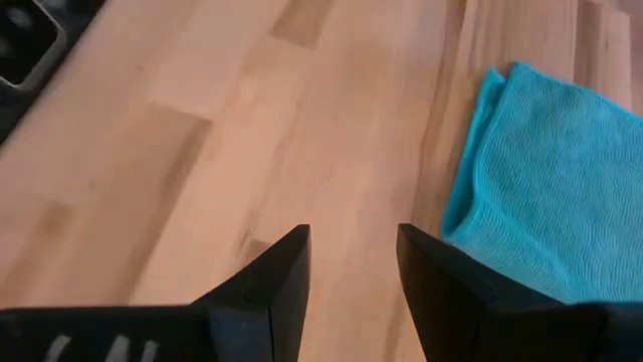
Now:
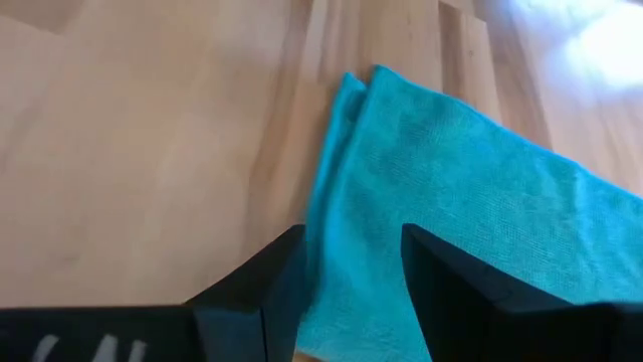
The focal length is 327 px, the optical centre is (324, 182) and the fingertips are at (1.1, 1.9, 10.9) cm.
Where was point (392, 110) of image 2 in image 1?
[526, 97]
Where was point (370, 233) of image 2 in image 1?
[504, 186]
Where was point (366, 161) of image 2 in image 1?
[503, 136]
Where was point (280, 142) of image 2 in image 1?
[440, 121]
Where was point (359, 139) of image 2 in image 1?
[497, 120]
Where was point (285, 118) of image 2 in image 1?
[444, 104]
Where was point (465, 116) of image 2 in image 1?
[591, 102]
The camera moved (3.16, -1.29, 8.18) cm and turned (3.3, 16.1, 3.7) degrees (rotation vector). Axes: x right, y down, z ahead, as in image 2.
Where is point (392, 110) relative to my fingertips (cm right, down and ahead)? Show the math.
Match in image 1: (526, 97)
Lens distortion: small, but there's too little parallax to triangulate reliably
Estimated depth ≈ 17.2 cm
Right of the camera = (x − centre x) × depth / focal length = (392 − 324) × 17.2 / 327 = 3.6 cm
Down from the camera = (y − centre y) × depth / focal length = (110 − 182) × 17.2 / 327 = -3.8 cm
Offset = (right, down, depth) − fingertips = (3.6, -3.8, 17.2) − (1.1, 1.9, 10.9) = (2.5, -5.7, 6.3) cm
Would closing now pinch that exact spot? no
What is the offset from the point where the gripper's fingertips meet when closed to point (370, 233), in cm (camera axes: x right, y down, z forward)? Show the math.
Match in image 1: (504, 186)
Lens distortion: small
Without the rotation = (504, 186) rotated by (-3.3, -16.1, -3.7) degrees = (399, 196)
Shift in y = 196 − 233 = -37 px
Pixels from centre = 196 − 182 = 14 px
Depth = (focal length × move down − pixels from centre × move ahead) / shift = (327 × (-1.29) − 14 × 8.18) / (-37) = (-421.83 − 114.52) / (-37) = -536.35 / (-37) = 14.5 cm
Right of the camera = (x − centre x) × depth / focal length = (370 − 324) × 14.5 / 327 = 2.0 cm
Down from the camera = (y − centre y) × depth / focal length = (233 − 182) × 14.5 / 327 = 2.3 cm
Offset = (right, down, depth) − fingertips = (2.0, 2.3, 14.5) − (1.1, 1.9, 10.9) = (0.9, 0.4, 3.6) cm
Would closing now pinch that exact spot? no
